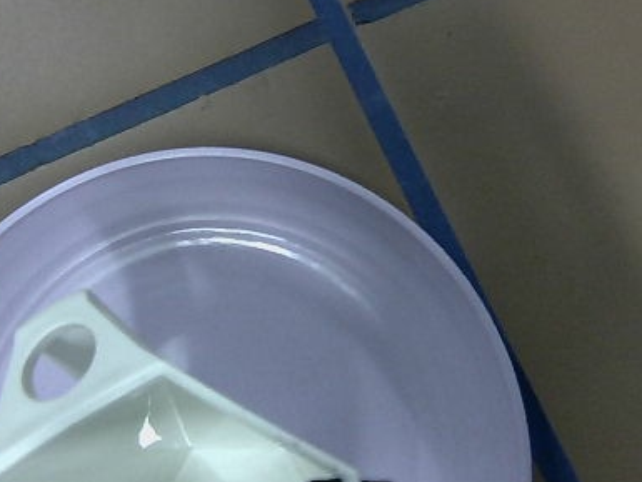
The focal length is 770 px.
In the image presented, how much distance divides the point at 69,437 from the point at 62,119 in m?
0.132

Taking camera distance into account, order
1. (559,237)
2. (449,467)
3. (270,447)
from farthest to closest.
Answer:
(559,237), (449,467), (270,447)

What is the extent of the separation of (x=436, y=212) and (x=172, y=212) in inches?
3.58

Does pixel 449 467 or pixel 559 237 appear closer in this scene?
pixel 449 467

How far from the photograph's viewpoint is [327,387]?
0.842ft

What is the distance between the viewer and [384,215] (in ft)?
0.819

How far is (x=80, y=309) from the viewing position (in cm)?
21.2

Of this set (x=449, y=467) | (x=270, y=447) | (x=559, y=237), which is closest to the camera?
(x=270, y=447)

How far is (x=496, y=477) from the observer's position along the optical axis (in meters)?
0.241

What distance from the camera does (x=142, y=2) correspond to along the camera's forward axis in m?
0.280

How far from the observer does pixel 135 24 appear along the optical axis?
0.914 ft

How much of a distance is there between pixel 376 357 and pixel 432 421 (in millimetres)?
27

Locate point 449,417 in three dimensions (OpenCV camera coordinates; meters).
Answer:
(0.041, 0.057, 0.250)

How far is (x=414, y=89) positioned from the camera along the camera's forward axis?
0.277m

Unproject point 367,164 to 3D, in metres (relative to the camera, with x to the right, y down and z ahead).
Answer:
(0.016, -0.027, 0.273)

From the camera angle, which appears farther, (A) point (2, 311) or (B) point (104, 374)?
(A) point (2, 311)

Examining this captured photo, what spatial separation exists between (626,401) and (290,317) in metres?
0.116

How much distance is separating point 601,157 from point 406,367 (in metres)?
0.102

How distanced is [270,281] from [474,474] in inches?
3.55

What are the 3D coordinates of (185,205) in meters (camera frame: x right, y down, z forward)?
(-0.046, -0.012, 0.259)

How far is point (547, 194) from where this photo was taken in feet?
0.892

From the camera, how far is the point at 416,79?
0.277 m
